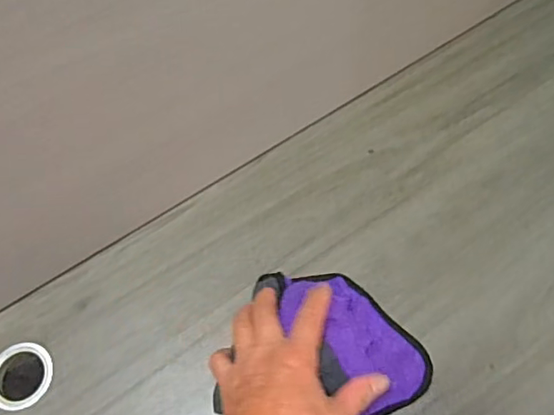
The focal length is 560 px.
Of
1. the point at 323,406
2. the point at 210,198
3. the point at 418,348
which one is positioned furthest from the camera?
the point at 210,198

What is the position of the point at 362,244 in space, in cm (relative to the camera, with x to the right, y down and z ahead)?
(8.3, 3.6, 54.1)

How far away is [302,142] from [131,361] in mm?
274

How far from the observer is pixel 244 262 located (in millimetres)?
542

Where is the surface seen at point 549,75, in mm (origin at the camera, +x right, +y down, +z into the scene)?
(304, -147, 615)

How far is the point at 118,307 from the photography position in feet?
1.726

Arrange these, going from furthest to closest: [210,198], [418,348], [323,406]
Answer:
1. [210,198]
2. [418,348]
3. [323,406]

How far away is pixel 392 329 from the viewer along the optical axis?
1.648 feet

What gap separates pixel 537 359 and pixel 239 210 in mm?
306

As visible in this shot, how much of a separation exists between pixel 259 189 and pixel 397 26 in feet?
0.741

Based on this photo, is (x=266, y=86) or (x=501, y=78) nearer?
(x=266, y=86)

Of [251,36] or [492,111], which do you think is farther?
[492,111]

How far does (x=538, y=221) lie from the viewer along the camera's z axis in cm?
54.2

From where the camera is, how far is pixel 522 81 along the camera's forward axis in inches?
24.16

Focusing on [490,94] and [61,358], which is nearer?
[61,358]

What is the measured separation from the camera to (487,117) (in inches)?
23.47

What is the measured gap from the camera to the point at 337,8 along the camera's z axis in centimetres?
48.8

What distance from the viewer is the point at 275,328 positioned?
1.494ft

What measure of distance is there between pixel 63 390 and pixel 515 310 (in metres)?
0.411

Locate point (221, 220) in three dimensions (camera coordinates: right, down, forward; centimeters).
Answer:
(-5.6, 1.3, 55.9)

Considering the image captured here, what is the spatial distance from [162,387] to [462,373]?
0.860ft

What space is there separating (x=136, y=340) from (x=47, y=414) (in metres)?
0.096

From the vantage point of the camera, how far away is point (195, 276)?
0.536 metres
